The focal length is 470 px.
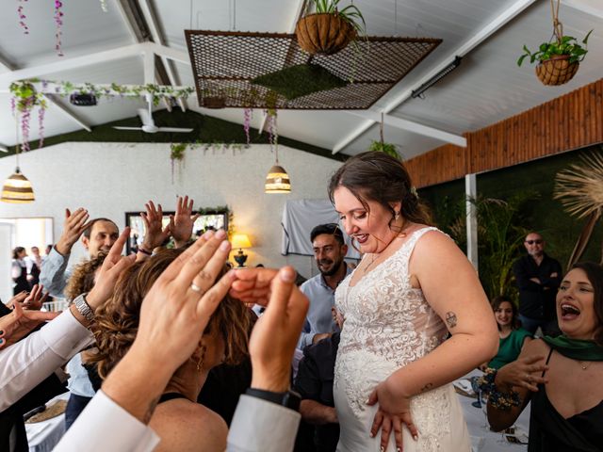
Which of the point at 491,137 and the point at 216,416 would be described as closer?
the point at 216,416

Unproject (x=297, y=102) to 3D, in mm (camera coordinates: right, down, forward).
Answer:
(-53, -1544, 5891)

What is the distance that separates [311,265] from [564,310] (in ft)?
30.5

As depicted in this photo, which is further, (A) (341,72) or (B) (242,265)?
(B) (242,265)

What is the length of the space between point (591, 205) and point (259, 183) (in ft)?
24.1

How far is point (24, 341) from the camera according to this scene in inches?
44.3

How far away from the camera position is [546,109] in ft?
17.6

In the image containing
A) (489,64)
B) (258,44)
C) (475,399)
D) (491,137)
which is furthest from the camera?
(491,137)

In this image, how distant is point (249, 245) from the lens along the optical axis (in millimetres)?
10352

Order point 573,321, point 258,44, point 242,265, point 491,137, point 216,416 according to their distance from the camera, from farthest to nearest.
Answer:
1. point 242,265
2. point 491,137
3. point 258,44
4. point 573,321
5. point 216,416

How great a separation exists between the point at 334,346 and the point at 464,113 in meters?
5.79

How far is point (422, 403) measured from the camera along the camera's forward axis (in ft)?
4.19

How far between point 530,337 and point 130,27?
21.8 feet

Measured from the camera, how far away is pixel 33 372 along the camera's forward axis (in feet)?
3.61

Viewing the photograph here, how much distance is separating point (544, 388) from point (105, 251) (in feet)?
6.50

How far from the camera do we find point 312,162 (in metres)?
11.2

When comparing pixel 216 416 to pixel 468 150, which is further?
pixel 468 150

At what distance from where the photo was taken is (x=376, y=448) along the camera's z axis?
1297 millimetres

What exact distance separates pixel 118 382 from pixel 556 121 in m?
5.73

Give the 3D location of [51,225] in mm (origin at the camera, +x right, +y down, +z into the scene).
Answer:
(-5450, -10, 10297)

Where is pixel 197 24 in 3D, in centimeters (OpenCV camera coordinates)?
(-142, -277, 647)

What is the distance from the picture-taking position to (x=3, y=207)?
10219 millimetres

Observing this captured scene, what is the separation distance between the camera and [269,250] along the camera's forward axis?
11000 mm
